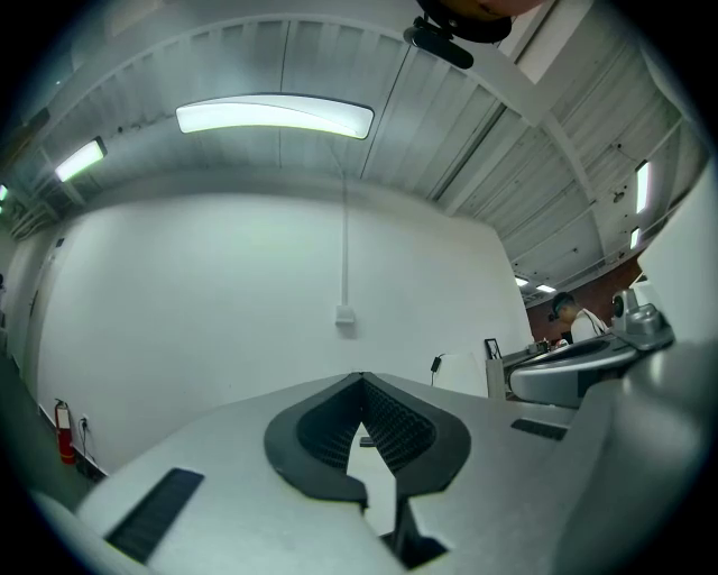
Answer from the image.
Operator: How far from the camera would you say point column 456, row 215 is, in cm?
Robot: The depth of point column 456, row 215 is 153.5 cm.
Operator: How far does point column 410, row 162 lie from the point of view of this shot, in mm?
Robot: In camera coordinates, point column 410, row 162 has a depth of 1179 mm.
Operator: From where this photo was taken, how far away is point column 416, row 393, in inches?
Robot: Point column 416, row 393 is at a depth of 3.2 in.
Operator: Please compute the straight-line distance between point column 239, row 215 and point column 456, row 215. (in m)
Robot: The 3D distance between point column 239, row 215 and point column 456, row 215 comes to 1.903 m.
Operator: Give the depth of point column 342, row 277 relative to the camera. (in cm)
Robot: The distance between the lens and point column 342, row 277 is 93.7 cm.
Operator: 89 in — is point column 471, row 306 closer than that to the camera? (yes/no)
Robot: yes
